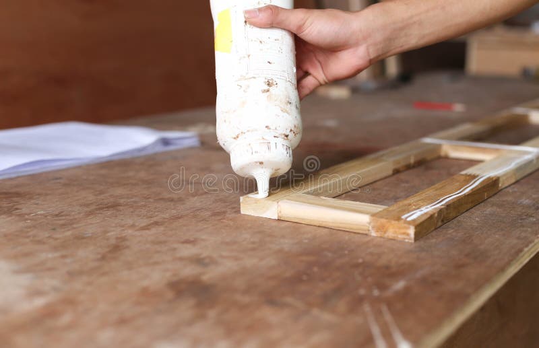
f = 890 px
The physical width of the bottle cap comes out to 6 cm.
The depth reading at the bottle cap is 88 cm.
